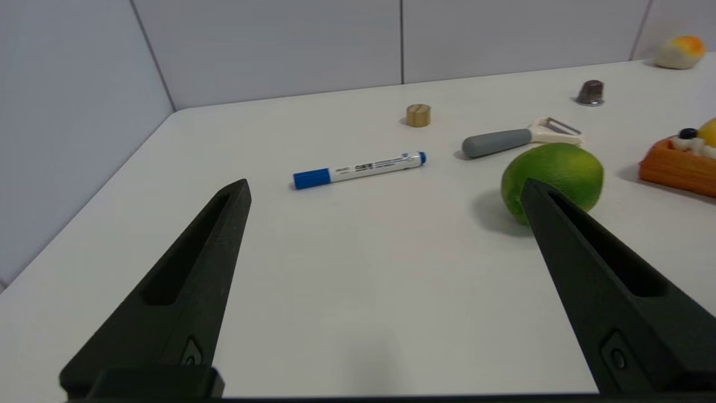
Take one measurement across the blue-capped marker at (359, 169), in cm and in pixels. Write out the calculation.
Physical size ≈ 14.4 cm
Edges: (293, 182), (425, 157)
Apparent size = √((425 − 293)² + (182 − 157)²) = 134 px
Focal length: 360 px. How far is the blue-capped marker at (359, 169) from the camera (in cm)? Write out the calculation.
Depth = focal length × physical size / apparent size = 360 × 14.4 / 134 = 38.7 cm
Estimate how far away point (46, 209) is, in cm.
34.8
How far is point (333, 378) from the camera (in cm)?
21.4
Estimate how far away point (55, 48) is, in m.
0.376
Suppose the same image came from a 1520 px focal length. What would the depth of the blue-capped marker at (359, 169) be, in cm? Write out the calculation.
Depth = focal length × physical size / apparent size = 1520 × 14.4 / 134 = 163.3 cm
